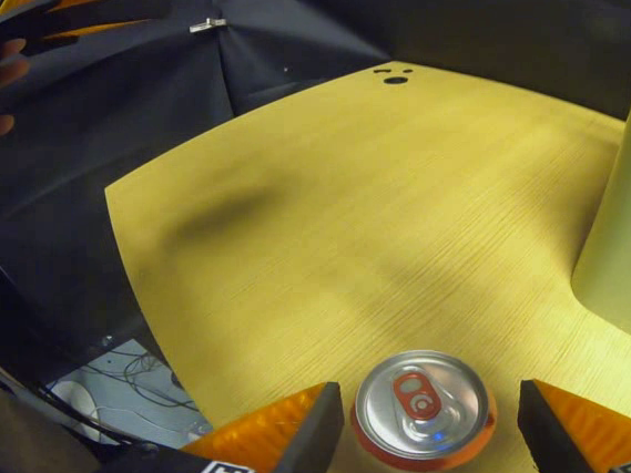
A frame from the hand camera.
<question>If I'm looking through this camera, how far away is point 186,108?
(1) 518mm (2) 1466mm (3) 872mm (4) 2467mm</question>
<answer>3</answer>
<question>Tell me the distance from the viewpoint to point 520,206.
(1) 144mm (2) 304mm (3) 639mm</question>
<answer>2</answer>
<question>Is point 219,188 at less than 800mm from the camera?
(1) No (2) Yes</question>
<answer>2</answer>
<question>please estimate depth for point 286,368
(1) 236mm (2) 468mm</question>
<answer>1</answer>
<question>How far is point 520,206 away from point 624,353?
(1) 191mm (2) 328mm</question>
<answer>1</answer>
<question>What is the direct line distance between point 186,108 and point 556,191?
(1) 605mm (2) 900mm (3) 1340mm</question>
<answer>2</answer>
<question>Estimate the distance that separates point 385,131 and point 286,368.
(1) 546mm (2) 272mm (3) 192mm (4) 385mm</question>
<answer>4</answer>
<question>how far past point 624,353 is point 385,131, depth-wise
(1) 148mm (2) 317mm (3) 69mm</question>
<answer>2</answer>
